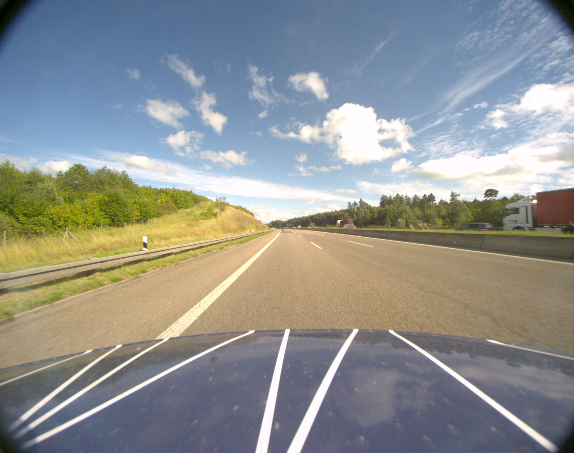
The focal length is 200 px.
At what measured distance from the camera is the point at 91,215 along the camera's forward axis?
70.0ft

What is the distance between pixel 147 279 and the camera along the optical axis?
7213 millimetres

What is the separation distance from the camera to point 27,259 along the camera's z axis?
765 cm

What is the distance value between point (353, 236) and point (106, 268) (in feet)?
84.0

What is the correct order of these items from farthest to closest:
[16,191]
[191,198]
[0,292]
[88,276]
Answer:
[191,198]
[16,191]
[88,276]
[0,292]

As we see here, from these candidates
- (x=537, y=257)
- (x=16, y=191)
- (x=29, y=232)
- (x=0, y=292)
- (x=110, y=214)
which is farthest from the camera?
(x=110, y=214)

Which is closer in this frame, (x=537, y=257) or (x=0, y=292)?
(x=0, y=292)

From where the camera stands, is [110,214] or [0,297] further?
[110,214]

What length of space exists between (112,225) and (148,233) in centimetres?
1564

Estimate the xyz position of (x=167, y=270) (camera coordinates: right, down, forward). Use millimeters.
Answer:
(-5059, 1756, 8439)

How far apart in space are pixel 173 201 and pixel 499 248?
54.8 m

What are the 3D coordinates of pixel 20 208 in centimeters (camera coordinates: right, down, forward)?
(-2543, -189, 1918)

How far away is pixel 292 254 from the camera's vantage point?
39.3 ft

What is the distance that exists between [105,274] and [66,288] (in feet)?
4.86

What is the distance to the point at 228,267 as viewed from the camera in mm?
8512

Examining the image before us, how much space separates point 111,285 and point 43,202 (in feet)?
78.9

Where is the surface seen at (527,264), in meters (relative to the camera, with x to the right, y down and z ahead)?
(8.72, 1.30, 7.33)

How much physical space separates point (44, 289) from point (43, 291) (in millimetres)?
144

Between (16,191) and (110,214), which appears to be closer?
(16,191)

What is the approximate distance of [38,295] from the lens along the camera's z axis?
15.6 ft

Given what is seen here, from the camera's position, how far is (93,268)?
5.75 metres

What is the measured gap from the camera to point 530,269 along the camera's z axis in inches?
263

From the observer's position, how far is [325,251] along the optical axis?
12.7 m
